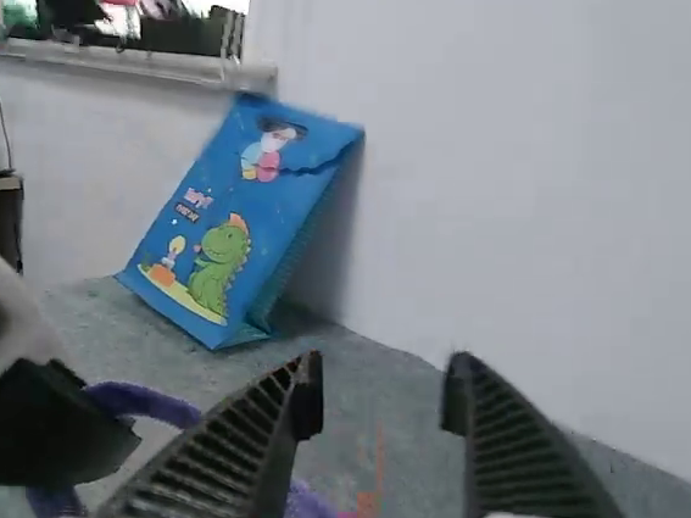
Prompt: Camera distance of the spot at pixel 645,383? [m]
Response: 0.432

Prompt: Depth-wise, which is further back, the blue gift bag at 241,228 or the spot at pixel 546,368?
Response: blue gift bag at 241,228

